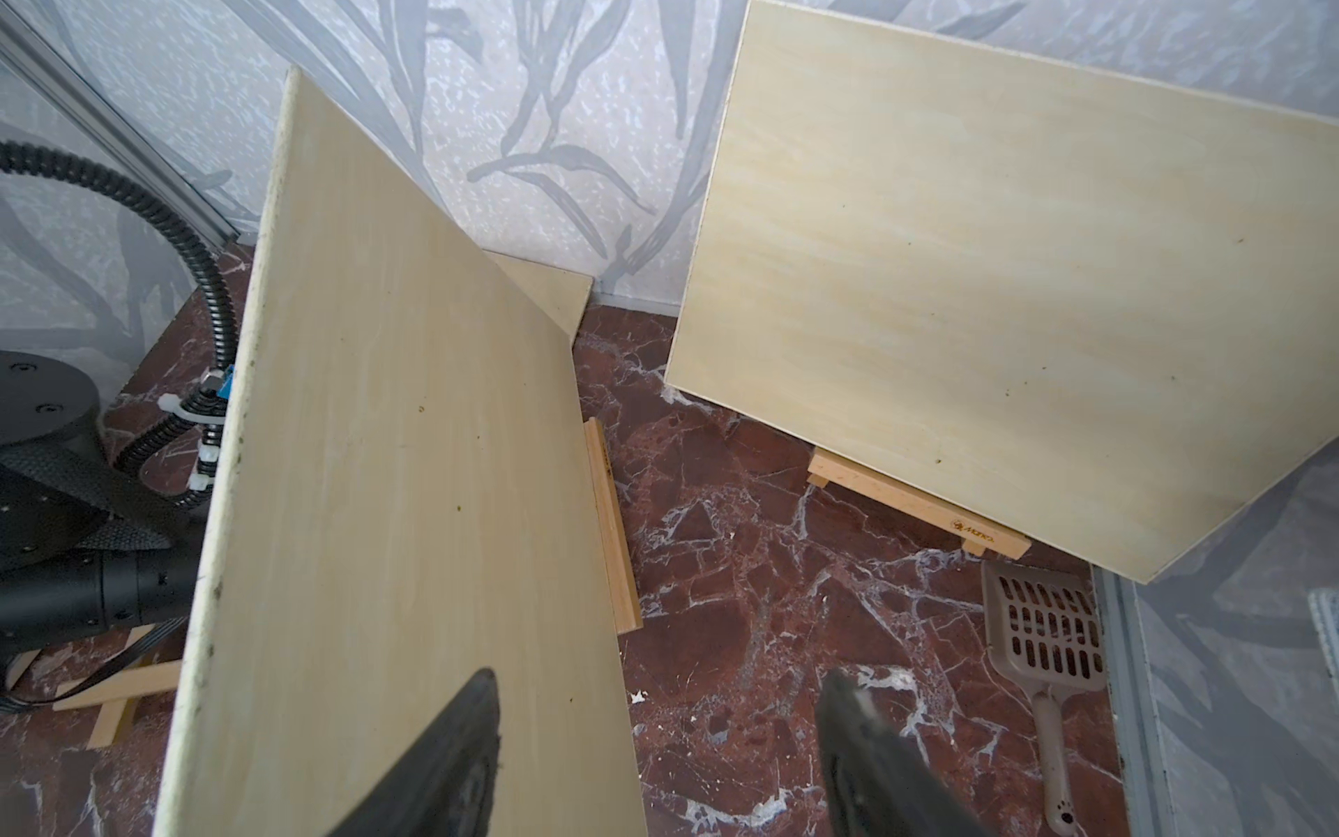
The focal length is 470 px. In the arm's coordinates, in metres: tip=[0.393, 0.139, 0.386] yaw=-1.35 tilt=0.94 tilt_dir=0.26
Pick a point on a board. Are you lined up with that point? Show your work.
Board: at (1015, 289)
Going straight down, the gripper lands at: (678, 684)
Gap right in the image ≈ 0.249 m
Gap up in the image ≈ 0.237 m
Image right, in the arm's axes = (cos(yaw), sin(yaw)) = (cos(-1.35), sin(-1.35)) = (0.219, -0.976)
Image up, in the arm's axes = (-sin(yaw), cos(yaw)) = (0.976, 0.219)
Move = gap right · image right + gap up · image up = 0.249 · (0.219, -0.976) + 0.237 · (0.976, 0.219) = (0.286, -0.191) m
Goal = tip + move = (0.393, 0.139) + (0.286, -0.191) = (0.679, -0.052) m
Length of the move = √(0.286² + (-0.191)²) = 0.344 m
Lined up (within 0.02 m)? 0.344 ≥ 0.02, so no
